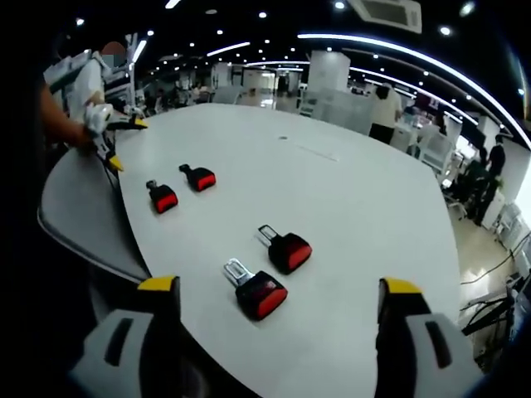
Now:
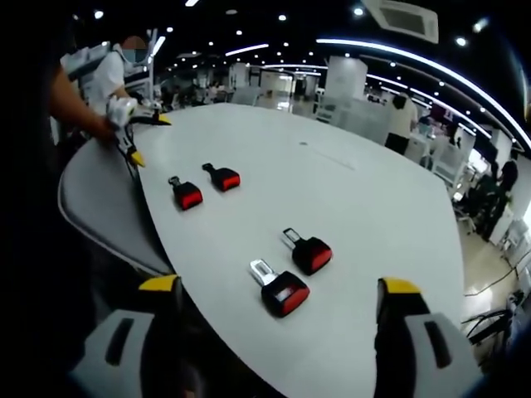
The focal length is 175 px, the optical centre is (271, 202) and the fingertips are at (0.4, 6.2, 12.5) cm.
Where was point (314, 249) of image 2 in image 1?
[290, 245]
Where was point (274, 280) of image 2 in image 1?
[248, 281]
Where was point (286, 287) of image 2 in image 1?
[262, 288]
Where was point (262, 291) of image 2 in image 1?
[237, 293]
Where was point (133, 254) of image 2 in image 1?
[111, 262]
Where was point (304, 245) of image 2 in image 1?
[280, 242]
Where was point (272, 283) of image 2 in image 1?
[247, 284]
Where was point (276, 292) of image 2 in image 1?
[251, 294]
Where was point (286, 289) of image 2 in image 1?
[262, 290]
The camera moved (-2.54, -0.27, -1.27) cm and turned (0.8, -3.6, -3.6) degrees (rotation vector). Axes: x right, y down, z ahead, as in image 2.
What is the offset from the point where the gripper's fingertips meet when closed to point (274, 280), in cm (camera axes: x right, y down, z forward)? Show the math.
Match in image 1: (248, 281)
Lens distortion: too large to triangulate
Depth ~ 20.8 cm
Right of the camera ~ 0.3 cm
Down from the camera ~ 10.0 cm
Offset = (right, down, depth) - fingertips = (0.3, 10.0, 20.8) - (0.4, 6.2, 12.5) = (-0.1, 3.8, 8.3) cm
Would closing now pinch that exact spot? no
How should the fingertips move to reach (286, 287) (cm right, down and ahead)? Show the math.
Match in image 1: (262, 288)
Lens distortion: too large to triangulate
Depth ~ 19.5 cm
Right of the camera ~ 1.8 cm
Down from the camera ~ 10.3 cm
Offset = (right, down, depth) - fingertips = (1.8, 10.3, 19.5) - (0.4, 6.2, 12.5) = (1.4, 4.1, 7.0) cm
Would closing now pinch that exact spot? no
